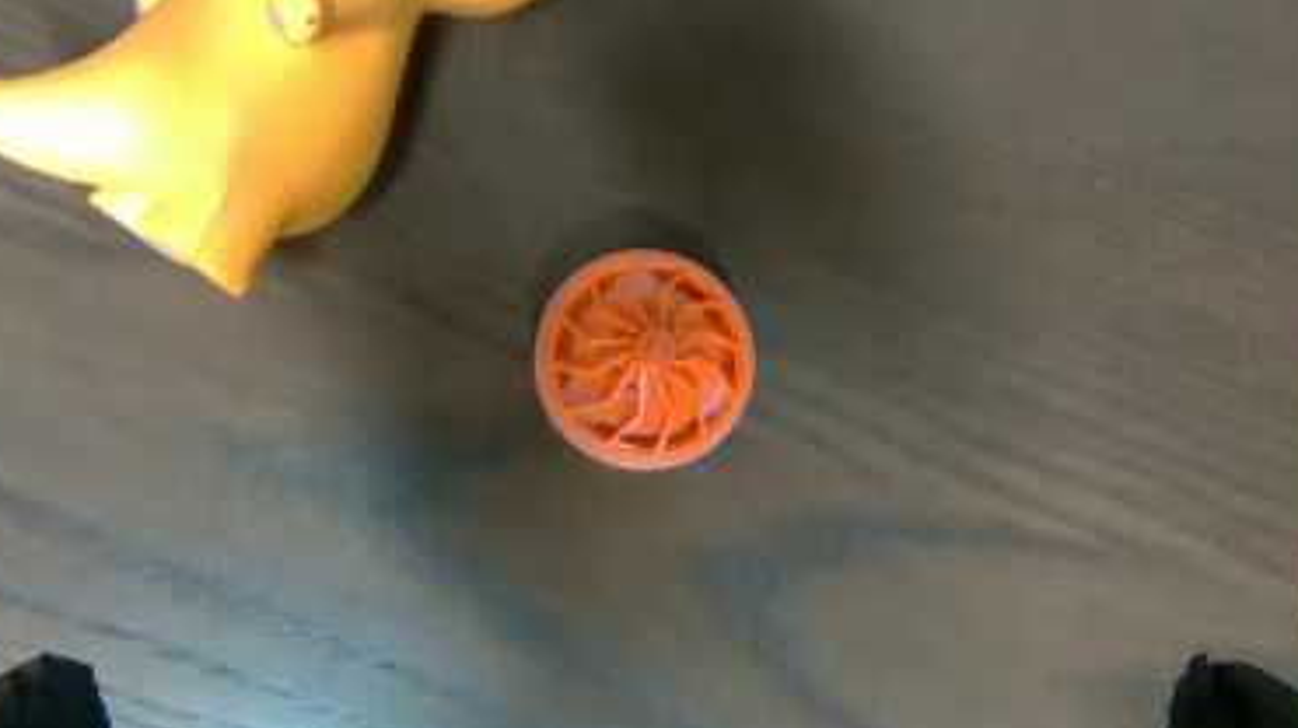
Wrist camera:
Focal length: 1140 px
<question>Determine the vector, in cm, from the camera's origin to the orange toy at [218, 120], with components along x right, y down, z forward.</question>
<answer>(-8.2, -4.0, 22.6)</answer>
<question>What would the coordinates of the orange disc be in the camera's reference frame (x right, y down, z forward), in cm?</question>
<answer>(0.3, 0.4, 26.2)</answer>
